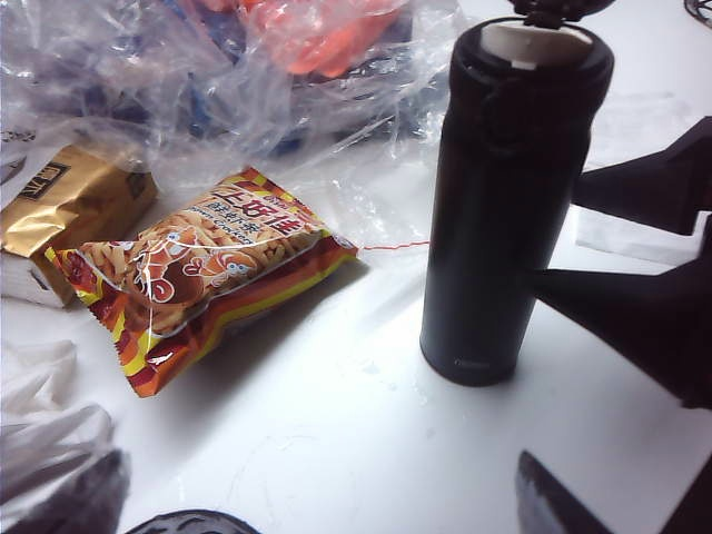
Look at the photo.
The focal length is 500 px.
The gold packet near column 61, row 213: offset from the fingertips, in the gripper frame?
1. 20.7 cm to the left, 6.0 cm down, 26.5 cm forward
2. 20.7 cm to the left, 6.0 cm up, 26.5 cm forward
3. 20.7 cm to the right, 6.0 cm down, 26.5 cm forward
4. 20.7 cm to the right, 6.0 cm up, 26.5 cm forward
1.

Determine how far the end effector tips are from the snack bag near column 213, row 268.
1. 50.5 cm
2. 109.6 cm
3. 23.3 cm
3.

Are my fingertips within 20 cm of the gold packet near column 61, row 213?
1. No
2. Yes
1.

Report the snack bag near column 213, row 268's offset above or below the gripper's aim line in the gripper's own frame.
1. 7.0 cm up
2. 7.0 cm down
2.

